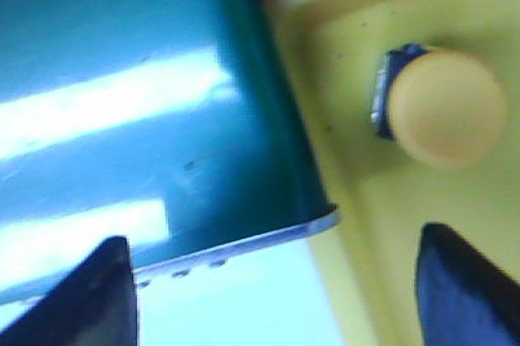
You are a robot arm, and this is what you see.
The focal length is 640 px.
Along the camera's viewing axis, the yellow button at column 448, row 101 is 20.0 centimetres out.
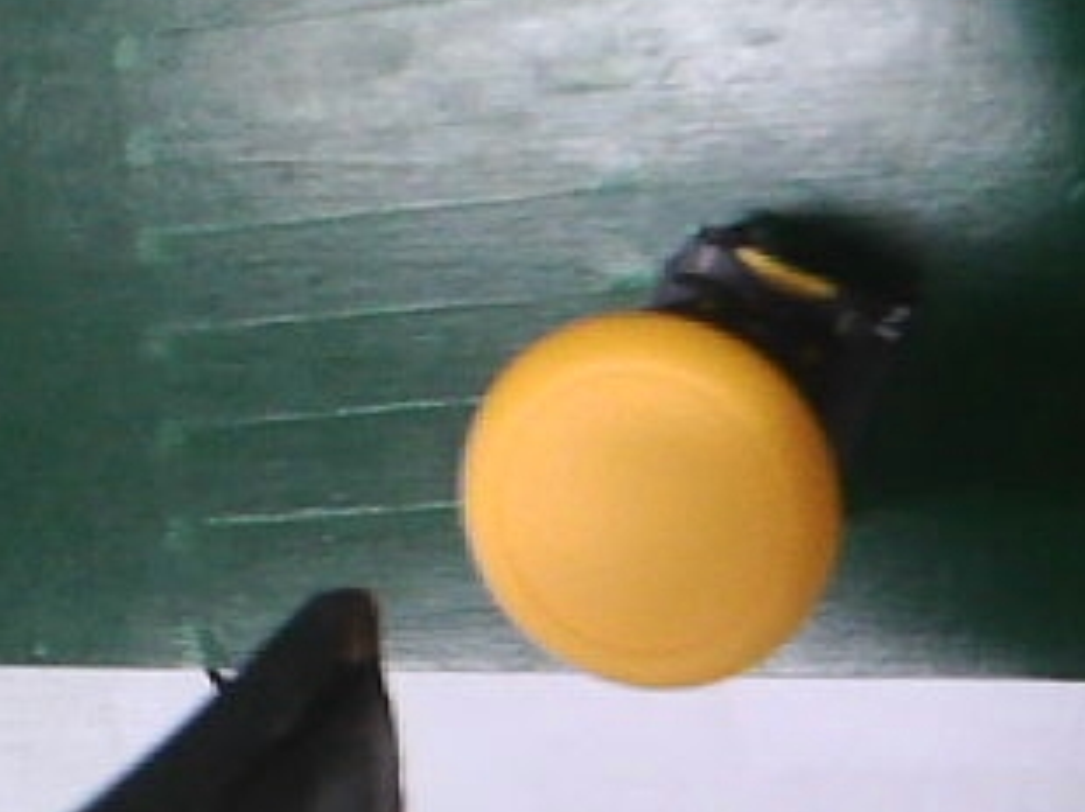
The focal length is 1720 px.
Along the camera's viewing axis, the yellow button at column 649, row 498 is 18.0 centimetres out.
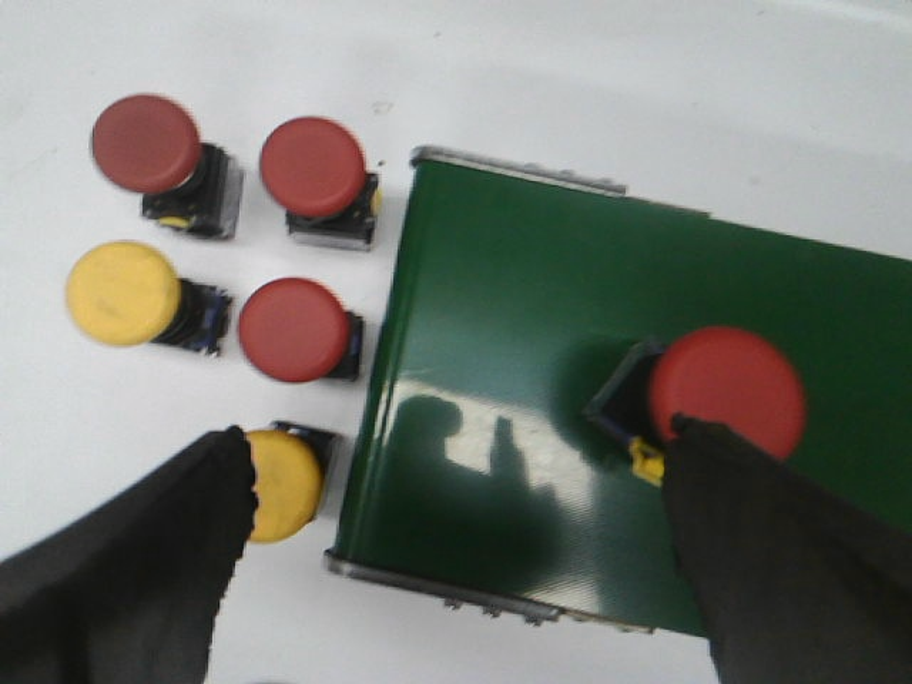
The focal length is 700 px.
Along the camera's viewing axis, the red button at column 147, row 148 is 24.9 centimetres out.
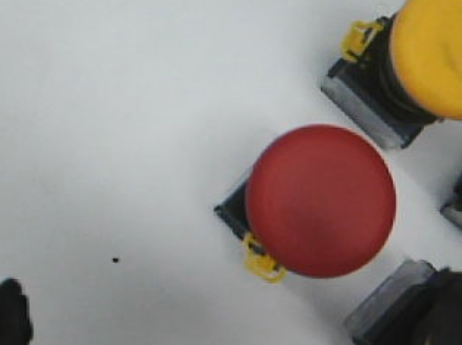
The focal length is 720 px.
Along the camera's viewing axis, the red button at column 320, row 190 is 18.0 centimetres out.
